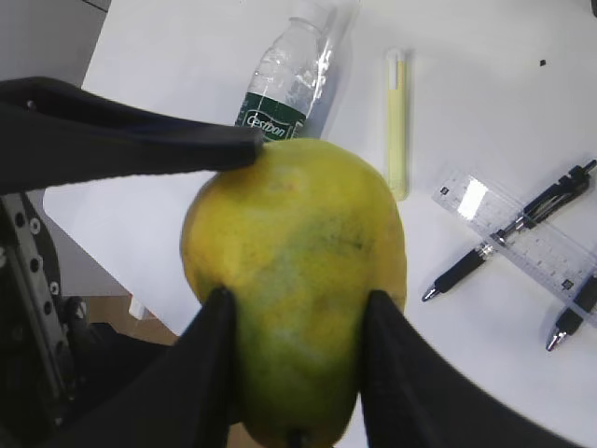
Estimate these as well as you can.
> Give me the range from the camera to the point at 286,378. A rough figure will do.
That's 93 mm.
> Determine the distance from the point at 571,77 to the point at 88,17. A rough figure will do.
Close to 748 mm.
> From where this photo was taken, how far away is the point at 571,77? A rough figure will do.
The camera is 313 mm from the point at 571,77.
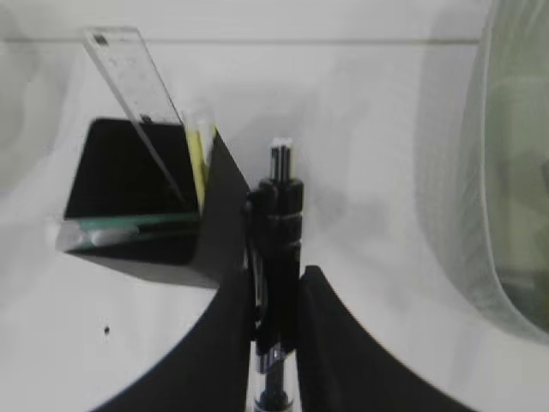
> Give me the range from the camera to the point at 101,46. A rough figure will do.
That's 181 mm.
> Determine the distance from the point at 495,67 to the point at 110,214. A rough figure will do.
Close to 273 mm.
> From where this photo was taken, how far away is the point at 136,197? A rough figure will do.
The camera is 248 mm from the point at 136,197.
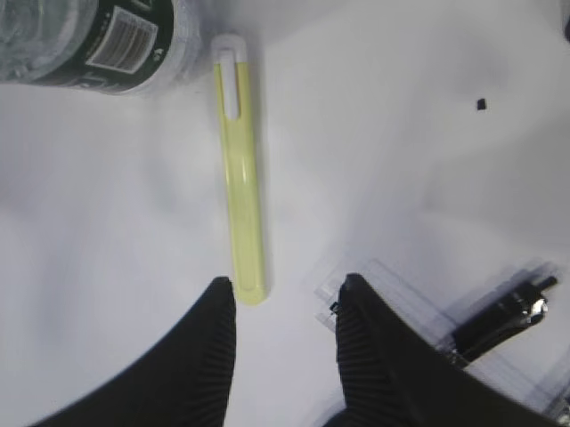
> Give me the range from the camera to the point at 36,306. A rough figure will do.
That's 248 mm.
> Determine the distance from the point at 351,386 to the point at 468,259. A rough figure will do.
Close to 123 mm.
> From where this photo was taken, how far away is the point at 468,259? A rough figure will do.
The camera is 201 mm from the point at 468,259.
